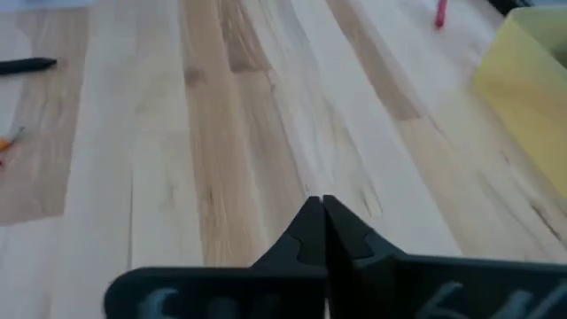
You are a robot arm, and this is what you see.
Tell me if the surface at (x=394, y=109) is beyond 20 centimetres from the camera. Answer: Yes.
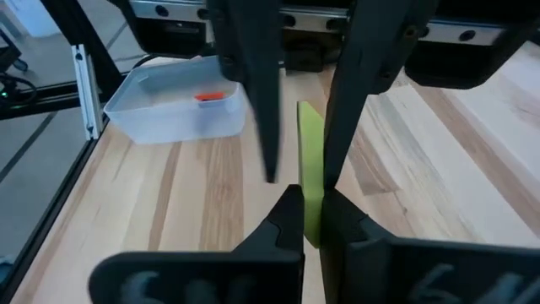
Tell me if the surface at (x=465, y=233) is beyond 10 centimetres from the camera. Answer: Yes.
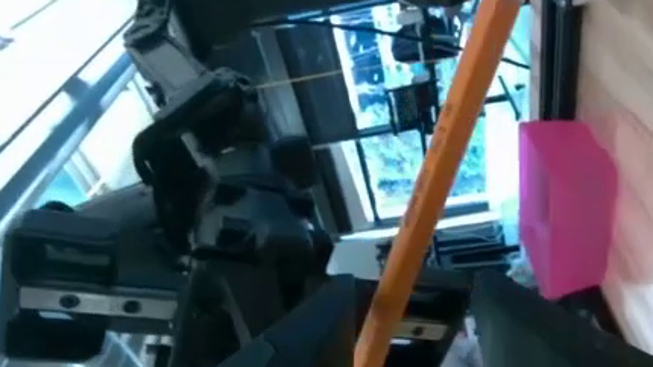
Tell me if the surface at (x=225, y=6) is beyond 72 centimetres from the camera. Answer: No.
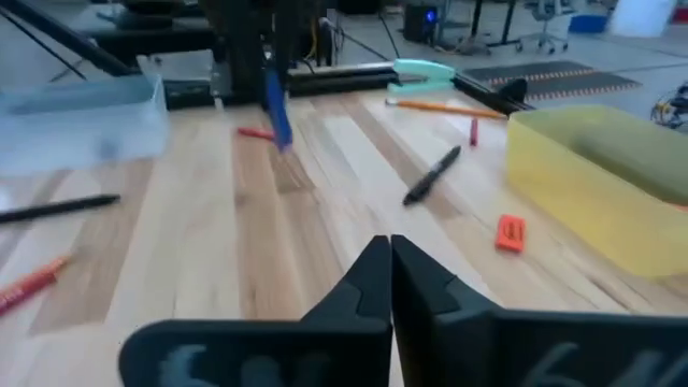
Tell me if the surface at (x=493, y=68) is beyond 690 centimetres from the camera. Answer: No.
